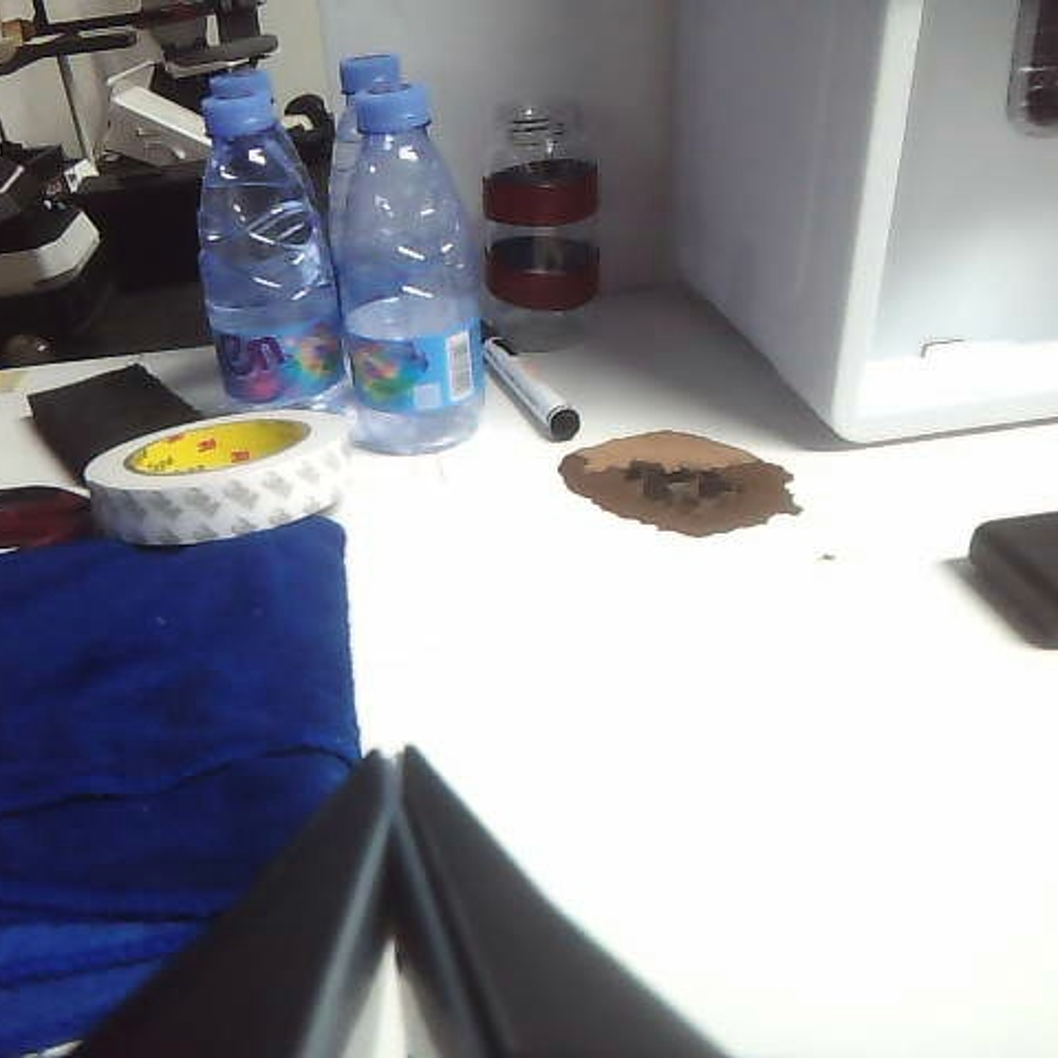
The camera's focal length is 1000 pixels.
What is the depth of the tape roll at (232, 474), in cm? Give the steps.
Actual size ≈ 11.4 cm
Edge pixels: (92, 508), (350, 447)
Size in the image = √((350 − 92)² + (508 − 447)²) = 265 px
Distance = focal length × actual size ÷ size in the image = 1000 × 11.4 ÷ 265 = 43.0 cm
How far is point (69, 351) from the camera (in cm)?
288.1
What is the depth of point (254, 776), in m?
0.306
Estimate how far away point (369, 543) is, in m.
0.434
